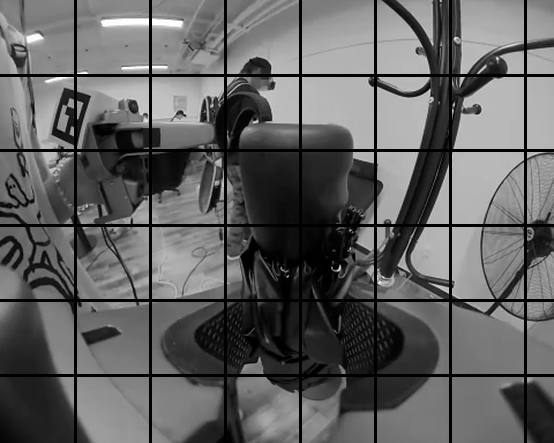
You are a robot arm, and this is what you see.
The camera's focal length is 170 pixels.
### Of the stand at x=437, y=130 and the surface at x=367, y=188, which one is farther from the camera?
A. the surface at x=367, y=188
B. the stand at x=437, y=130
A. the surface at x=367, y=188

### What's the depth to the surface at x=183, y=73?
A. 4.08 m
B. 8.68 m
A. 4.08 m

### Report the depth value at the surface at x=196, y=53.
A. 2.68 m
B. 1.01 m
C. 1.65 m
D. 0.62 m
A. 2.68 m

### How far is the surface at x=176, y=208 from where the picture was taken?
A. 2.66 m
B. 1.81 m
A. 2.66 m

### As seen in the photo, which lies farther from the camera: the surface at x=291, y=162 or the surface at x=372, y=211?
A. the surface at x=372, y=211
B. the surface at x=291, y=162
A. the surface at x=372, y=211

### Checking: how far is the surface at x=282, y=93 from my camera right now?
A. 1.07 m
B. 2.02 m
B. 2.02 m

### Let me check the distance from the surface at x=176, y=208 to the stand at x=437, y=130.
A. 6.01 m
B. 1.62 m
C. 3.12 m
C. 3.12 m

